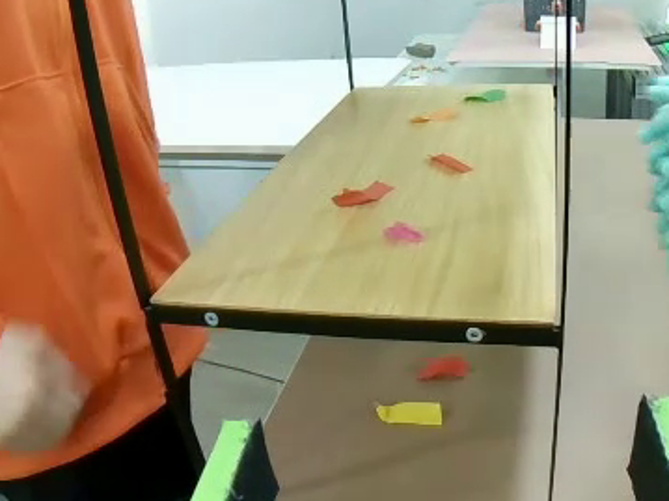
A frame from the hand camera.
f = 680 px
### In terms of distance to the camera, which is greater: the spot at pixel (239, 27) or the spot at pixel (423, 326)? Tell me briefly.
Probably the spot at pixel (239, 27).

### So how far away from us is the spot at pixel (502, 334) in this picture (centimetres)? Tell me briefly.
About 28.7cm.

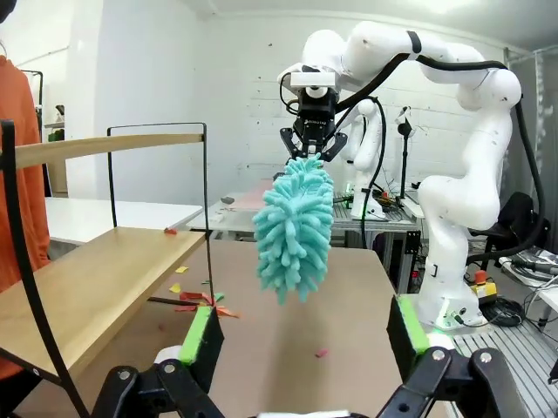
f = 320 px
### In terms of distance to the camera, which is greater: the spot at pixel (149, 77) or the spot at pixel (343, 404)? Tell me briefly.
Probably the spot at pixel (149, 77).

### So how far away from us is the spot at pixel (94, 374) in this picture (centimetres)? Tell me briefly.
About 38.4cm.

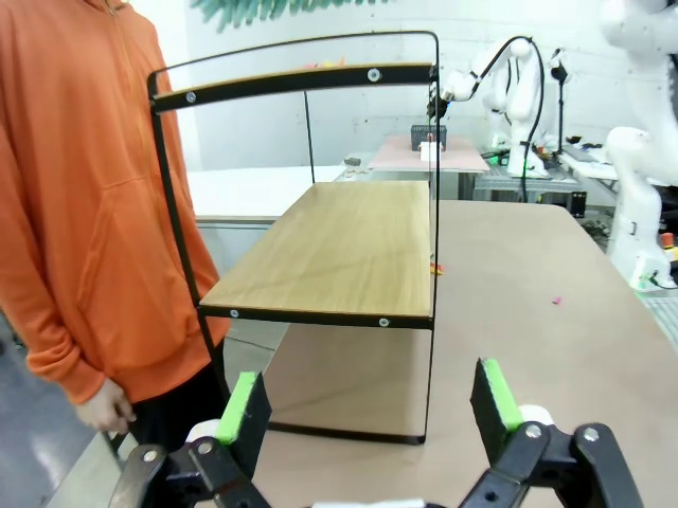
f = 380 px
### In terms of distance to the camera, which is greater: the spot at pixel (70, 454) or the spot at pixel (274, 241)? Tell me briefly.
Probably the spot at pixel (70, 454).

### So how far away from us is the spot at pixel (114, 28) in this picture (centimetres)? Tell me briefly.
About 42.7cm.

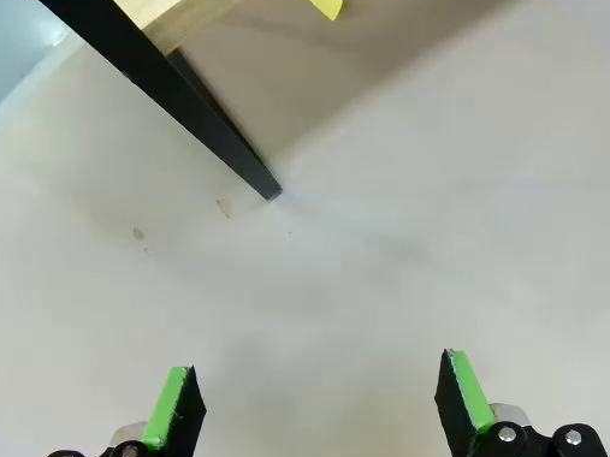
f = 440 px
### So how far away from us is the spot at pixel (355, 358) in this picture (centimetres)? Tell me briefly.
About 23.5cm.

